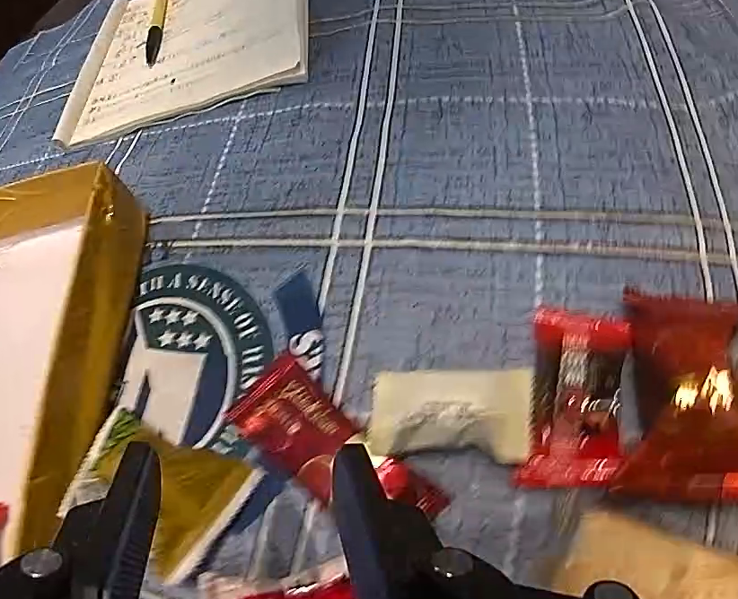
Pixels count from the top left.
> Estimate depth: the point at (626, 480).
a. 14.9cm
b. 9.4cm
a
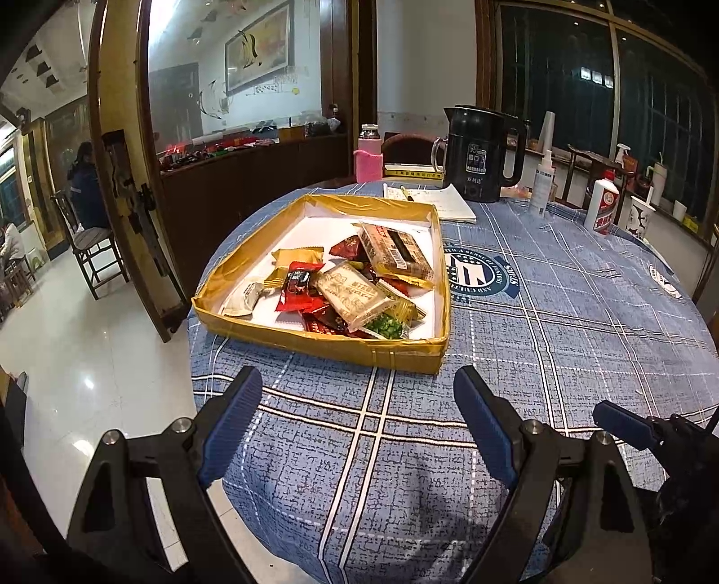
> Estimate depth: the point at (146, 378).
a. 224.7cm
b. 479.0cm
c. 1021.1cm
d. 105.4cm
d
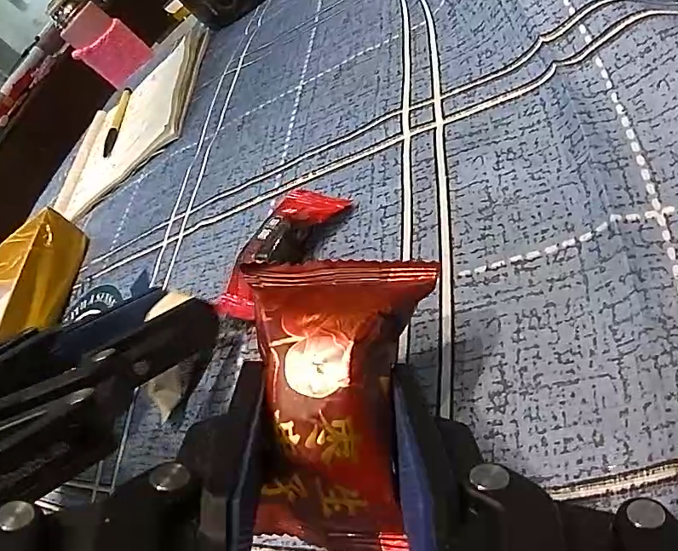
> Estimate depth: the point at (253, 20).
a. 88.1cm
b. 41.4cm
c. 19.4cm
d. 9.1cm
b
